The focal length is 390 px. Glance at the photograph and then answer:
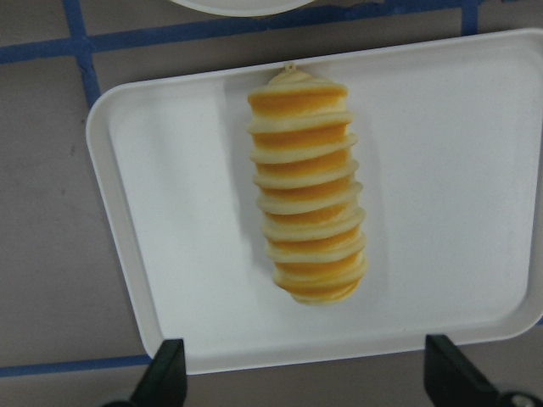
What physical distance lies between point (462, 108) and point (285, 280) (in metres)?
0.16

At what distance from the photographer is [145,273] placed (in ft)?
0.96

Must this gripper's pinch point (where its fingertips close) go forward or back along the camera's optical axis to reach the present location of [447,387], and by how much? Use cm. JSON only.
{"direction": "back", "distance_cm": 3.4}

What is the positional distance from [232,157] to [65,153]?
11.2cm

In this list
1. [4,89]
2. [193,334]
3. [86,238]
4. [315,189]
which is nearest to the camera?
[315,189]

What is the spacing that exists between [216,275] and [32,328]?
0.16 metres

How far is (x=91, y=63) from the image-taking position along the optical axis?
246 millimetres

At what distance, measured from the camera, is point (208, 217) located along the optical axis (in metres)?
0.28

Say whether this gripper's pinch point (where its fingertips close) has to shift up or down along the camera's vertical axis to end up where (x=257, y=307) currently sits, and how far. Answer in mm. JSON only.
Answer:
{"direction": "down", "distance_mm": 22}

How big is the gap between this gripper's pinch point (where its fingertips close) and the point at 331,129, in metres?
0.12

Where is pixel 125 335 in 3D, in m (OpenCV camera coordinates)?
(-0.117, 0.105, 0.313)

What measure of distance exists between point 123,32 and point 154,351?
9.08 inches

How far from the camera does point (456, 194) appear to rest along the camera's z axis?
273mm

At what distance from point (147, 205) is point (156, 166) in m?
0.03

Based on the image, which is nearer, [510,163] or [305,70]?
[305,70]

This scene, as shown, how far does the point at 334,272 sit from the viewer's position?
24.9cm

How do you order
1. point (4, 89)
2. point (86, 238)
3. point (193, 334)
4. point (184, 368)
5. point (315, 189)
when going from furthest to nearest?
point (193, 334), point (86, 238), point (4, 89), point (315, 189), point (184, 368)

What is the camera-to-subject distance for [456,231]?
28.2 cm

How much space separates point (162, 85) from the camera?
0.815 feet

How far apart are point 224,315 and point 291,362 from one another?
66 mm

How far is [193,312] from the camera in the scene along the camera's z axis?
30.5 centimetres

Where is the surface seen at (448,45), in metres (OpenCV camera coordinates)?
(0.106, -0.095, 0.237)

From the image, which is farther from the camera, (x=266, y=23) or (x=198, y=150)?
(x=198, y=150)

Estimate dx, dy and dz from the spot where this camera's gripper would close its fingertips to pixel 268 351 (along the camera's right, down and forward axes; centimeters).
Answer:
(-1.6, 6.1, 15.6)

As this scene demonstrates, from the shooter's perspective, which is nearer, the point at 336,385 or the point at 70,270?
the point at 70,270

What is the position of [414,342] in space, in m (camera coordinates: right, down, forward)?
(0.111, 0.110, 0.311)

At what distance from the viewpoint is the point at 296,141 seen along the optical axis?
0.22 metres
